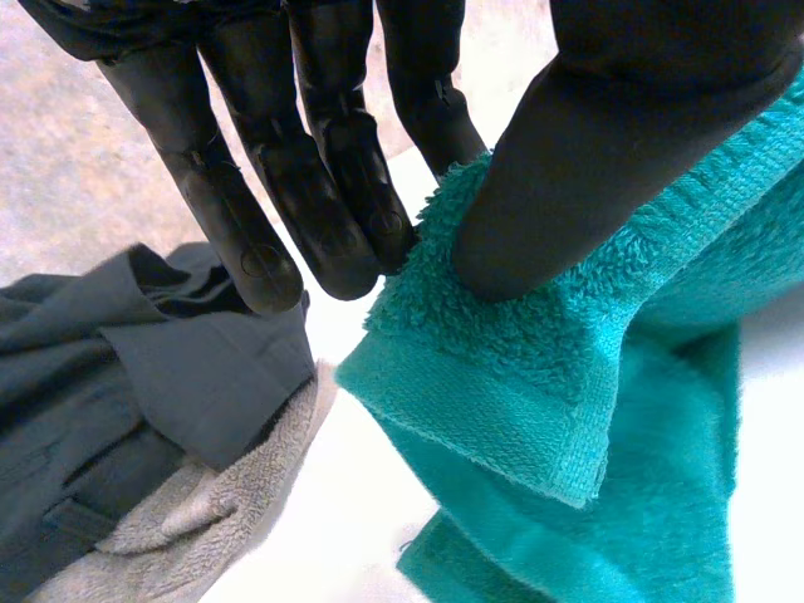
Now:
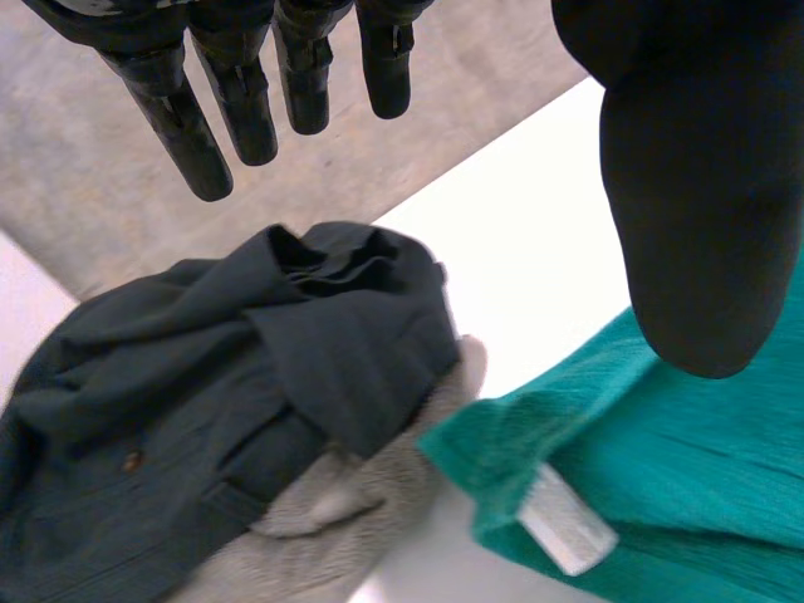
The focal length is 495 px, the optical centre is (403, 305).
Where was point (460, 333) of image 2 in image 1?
[314, 356]
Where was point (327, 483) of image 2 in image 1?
[180, 495]
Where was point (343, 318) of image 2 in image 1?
[203, 338]
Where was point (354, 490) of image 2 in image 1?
[207, 500]
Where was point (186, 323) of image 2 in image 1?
[34, 340]
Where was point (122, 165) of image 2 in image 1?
out of view
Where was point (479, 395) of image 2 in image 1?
[329, 414]
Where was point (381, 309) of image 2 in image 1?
[241, 330]
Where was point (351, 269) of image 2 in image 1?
[210, 288]
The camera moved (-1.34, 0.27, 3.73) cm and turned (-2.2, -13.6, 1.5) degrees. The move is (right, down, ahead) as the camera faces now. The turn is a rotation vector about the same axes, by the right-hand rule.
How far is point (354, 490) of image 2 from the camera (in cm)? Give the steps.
In image 1: (207, 500)
Lens distortion: small
Without the rotation = (207, 500) rotated by (2.2, 13.6, -1.5) degrees = (340, 471)
Shift in y = 471 − 490 = -19 px
Pixels from centre = 471 − 305 = 166 px
Depth = (focal length × move down − pixels from centre × move ahead) / shift = (495 × 0.27 − 166 × 3.73) / (-19) = (133.65 − 619.18) / (-19) = -485.53 / (-19) = 25.6 cm
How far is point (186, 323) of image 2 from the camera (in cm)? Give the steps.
In image 1: (34, 340)
Lens distortion: small
Without the rotation = (34, 340) rotated by (2.2, 13.6, -1.5) degrees = (193, 325)
Shift in x = 193 − 186 = 7 px, too small to triangulate
Estimated depth ≈ 28.9 cm
